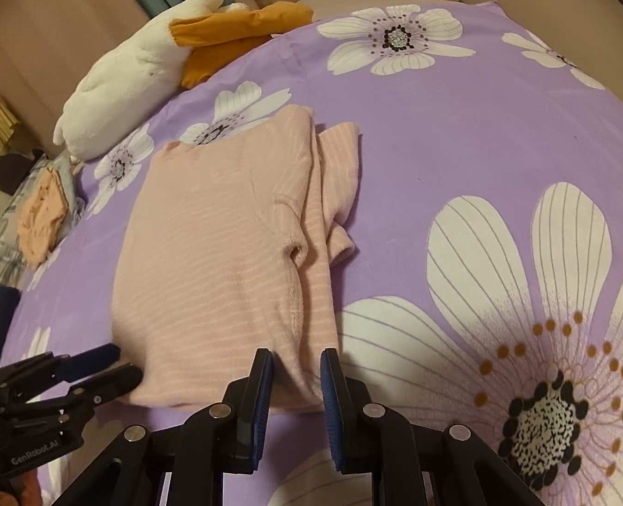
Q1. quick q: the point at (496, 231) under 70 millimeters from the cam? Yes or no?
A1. no

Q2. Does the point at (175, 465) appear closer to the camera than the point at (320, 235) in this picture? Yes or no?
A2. yes

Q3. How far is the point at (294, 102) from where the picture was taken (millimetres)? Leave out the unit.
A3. 337

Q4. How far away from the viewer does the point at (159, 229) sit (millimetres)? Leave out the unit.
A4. 195

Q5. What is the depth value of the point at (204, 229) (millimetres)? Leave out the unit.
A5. 174

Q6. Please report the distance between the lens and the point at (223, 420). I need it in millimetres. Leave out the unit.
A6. 67

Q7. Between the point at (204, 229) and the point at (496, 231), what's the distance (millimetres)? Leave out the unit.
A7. 173

